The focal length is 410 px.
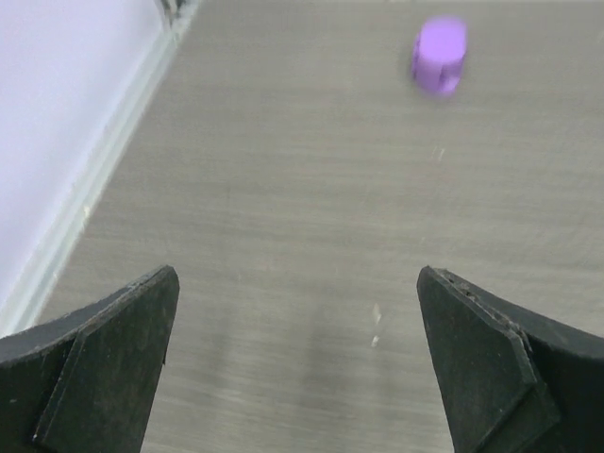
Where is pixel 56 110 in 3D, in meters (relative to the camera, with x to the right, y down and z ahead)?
(-0.232, -0.109, 0.388)

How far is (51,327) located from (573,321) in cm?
27.8

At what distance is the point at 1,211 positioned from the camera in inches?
13.68

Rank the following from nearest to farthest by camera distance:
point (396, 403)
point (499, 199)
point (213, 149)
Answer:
point (396, 403)
point (499, 199)
point (213, 149)

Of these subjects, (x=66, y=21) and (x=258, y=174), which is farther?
(x=66, y=21)

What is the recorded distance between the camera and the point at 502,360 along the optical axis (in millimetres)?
89

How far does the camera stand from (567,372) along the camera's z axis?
0.067 meters

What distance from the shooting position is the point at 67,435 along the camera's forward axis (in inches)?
3.11

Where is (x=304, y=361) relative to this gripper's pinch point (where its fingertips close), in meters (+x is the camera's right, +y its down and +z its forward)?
(0.001, 0.068, 0.112)

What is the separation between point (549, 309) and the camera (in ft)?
0.837

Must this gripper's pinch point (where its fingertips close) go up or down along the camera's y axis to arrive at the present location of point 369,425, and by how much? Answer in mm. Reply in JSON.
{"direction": "down", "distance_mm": 98}

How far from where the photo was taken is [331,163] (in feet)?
1.115

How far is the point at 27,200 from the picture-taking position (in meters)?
0.371

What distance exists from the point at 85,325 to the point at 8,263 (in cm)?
33.8

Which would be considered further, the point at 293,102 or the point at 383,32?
the point at 383,32

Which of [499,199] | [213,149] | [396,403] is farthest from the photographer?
[213,149]

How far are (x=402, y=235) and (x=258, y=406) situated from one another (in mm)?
152

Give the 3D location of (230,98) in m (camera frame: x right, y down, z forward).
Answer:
(-0.069, -0.124, 0.398)

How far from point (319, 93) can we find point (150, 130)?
164 millimetres

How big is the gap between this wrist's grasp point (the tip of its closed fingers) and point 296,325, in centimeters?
13.4

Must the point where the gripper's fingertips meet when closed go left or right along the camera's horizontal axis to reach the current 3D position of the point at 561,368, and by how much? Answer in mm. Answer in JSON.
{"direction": "right", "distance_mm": 44}

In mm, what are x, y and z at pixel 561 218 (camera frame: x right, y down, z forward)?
(186, -6, 286)

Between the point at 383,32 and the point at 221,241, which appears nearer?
the point at 221,241

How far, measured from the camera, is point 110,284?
1.019ft

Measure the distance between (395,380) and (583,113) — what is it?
271mm

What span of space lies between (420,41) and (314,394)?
30.1cm

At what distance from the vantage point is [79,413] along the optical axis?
0.083 m
